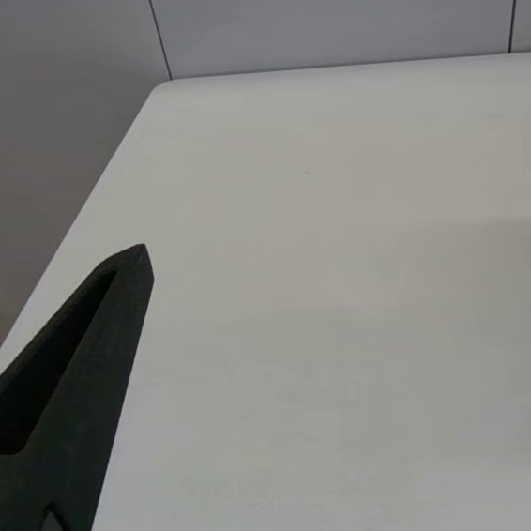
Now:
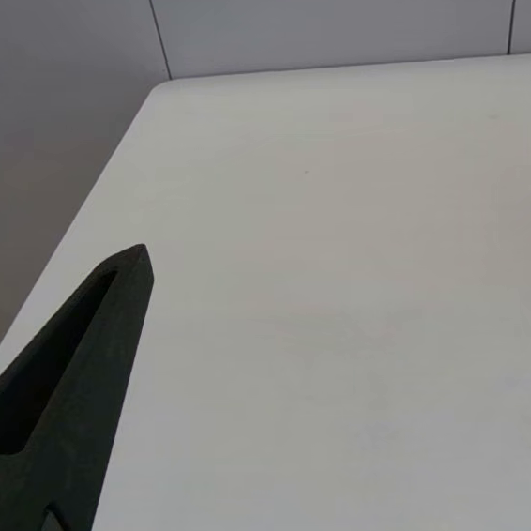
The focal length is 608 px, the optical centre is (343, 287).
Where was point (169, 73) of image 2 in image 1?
[170, 73]
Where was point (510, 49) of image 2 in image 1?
[511, 47]
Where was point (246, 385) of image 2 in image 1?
[247, 384]
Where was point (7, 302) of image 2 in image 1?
[10, 304]
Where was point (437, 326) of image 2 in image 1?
[439, 323]
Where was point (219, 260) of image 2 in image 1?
[220, 259]
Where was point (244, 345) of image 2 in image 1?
[245, 344]
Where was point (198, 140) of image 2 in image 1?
[198, 140]
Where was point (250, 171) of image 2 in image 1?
[251, 170]
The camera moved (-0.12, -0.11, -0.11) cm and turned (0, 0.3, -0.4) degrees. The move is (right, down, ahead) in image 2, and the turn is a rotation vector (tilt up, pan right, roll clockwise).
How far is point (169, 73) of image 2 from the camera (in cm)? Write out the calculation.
Same point in image 1: (170, 73)
Lens distortion: small
Corrected for the turn = (170, 73) rotated by (0, -0.3, 0.4) degrees = (168, 71)
Disparity in y = 71 - 73 = -2 px, too small to triangulate
Depth ≈ 70.3 cm
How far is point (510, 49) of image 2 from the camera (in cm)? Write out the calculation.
Same point in image 1: (511, 47)
Lens distortion: small
Corrected for the turn = (511, 47) rotated by (0, -0.3, 0.4) degrees = (509, 49)
Disparity in x = 509 - 510 = -1 px, too small to triangulate
Depth ≈ 70.2 cm
